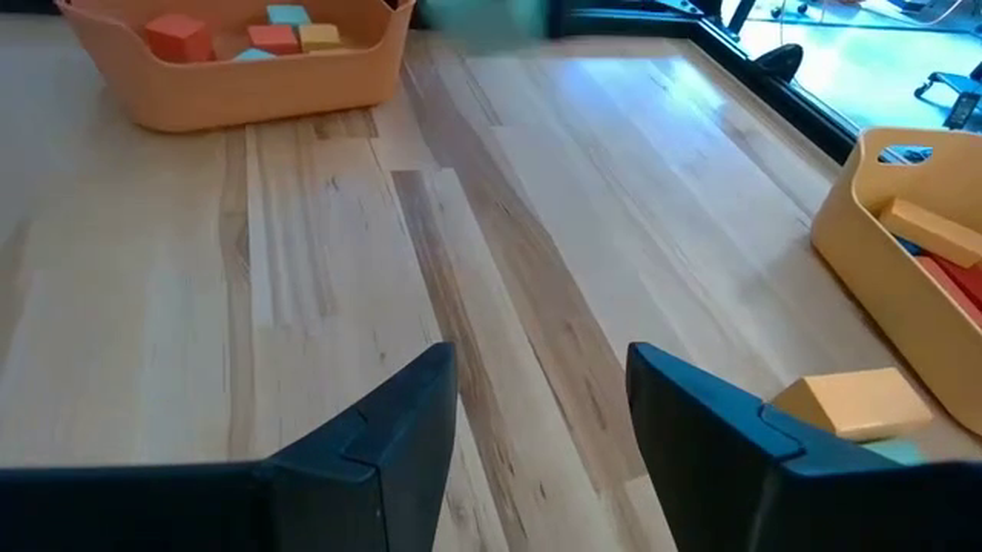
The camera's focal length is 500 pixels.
Splitting the photo into two halves along a vertical line through the gripper, is the orange block at (273, 39) missing from the left or right part?
right
If the yellow bin at (929, 328) were pushed to the right in the image, would it end up nearer the photo's centre?
no
Suppose the orange block at (273, 39) leans over sideways onto the tan block at (864, 405). Which side of the orange block at (273, 39) should be propped, left or right, camera's view?
right
To stretch a string straight from the camera to one object, which needs the shorter string, the orange block at (273, 39) or the tan block at (864, 405)?
the tan block
To make 'the orange block at (273, 39) is ___ the camera than the tan block at (864, 405)' true, which would you put in the blank, farther from or closer to?
farther from
Which direction, right or left, would you tug the yellow bin at (929, 328) to get it nearer the middle of the image?
left
